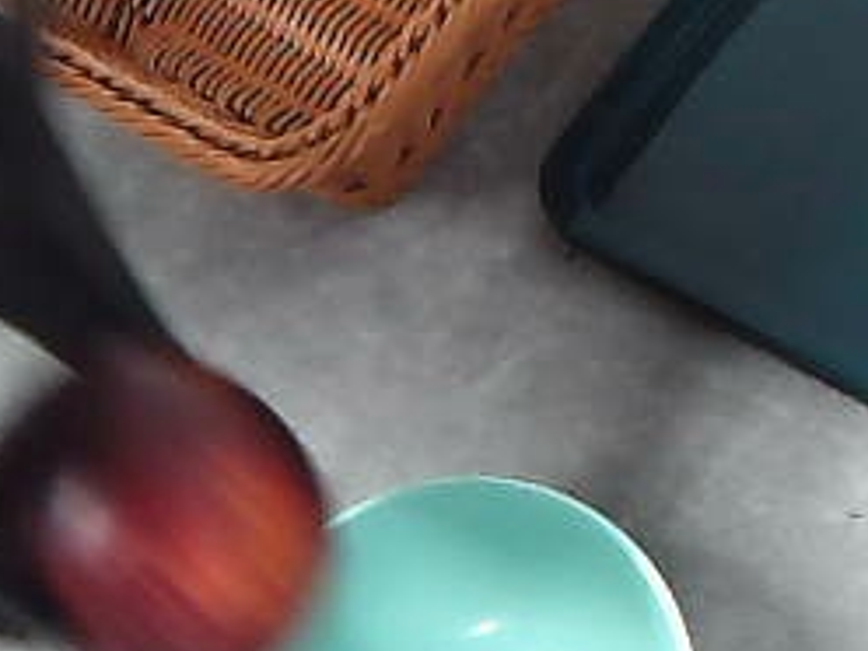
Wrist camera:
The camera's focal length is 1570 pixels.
Query: With 12 o'clock as straight ahead, which is closer to the direction of the plum for a viewer in front of the camera looking back at it: 9 o'clock or 3 o'clock?
Result: 3 o'clock
Query: If the plum must end up exactly halfway across the photo, which way does it travel, right or left?
Result: right
